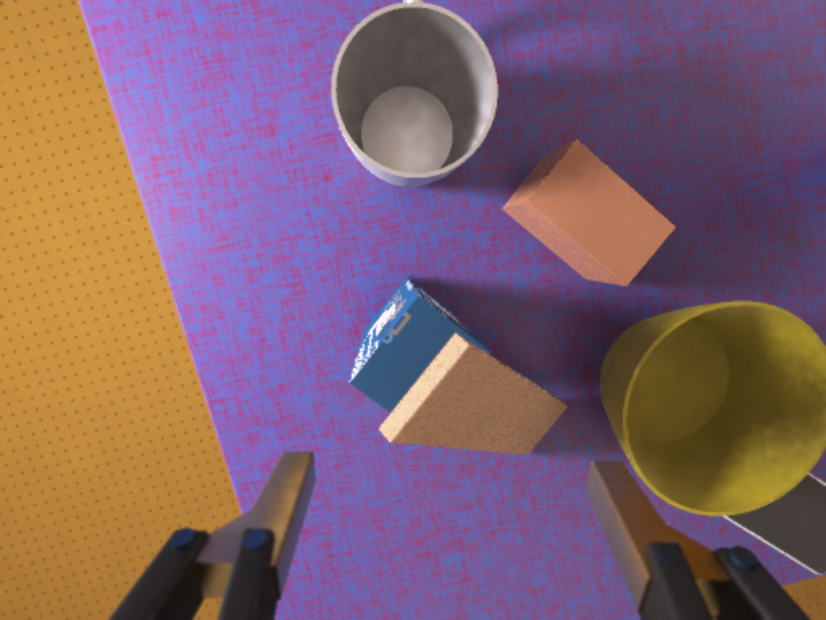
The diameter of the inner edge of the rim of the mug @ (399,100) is 8.5 cm.
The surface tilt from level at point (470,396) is 50 degrees.
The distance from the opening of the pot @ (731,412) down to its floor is 7.2 cm.
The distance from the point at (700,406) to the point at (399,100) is 34.4 cm.
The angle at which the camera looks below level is 81 degrees.
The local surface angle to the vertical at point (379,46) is 3 degrees.
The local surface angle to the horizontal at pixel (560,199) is 0 degrees.
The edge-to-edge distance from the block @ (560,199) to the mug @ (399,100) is 4.7 cm.
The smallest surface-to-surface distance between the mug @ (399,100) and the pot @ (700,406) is 16.7 cm.
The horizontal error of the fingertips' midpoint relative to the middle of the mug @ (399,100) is 14.3 cm.
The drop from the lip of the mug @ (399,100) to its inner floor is 9.7 cm.
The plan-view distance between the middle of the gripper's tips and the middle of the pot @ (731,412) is 21.7 cm.
